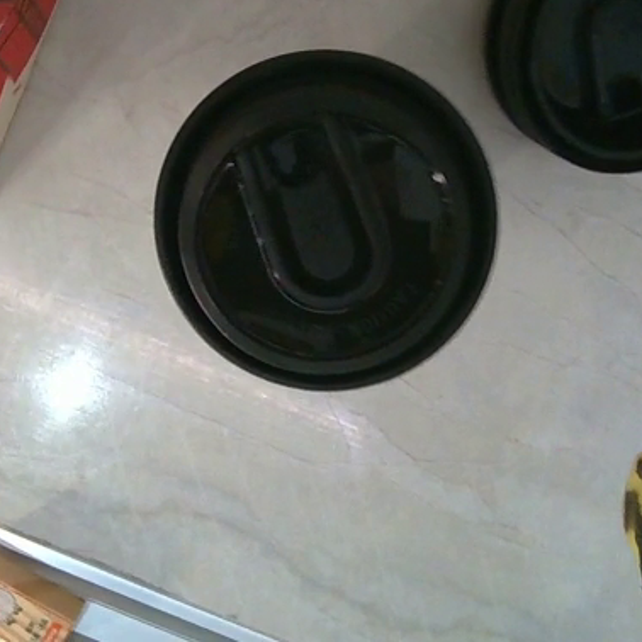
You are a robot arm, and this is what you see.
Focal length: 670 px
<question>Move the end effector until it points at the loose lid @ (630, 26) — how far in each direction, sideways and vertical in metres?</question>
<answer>right 0.122 and up 0.036</answer>
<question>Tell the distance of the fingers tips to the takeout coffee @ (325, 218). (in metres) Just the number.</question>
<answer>0.078</answer>
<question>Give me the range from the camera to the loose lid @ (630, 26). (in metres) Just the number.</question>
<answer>0.236</answer>
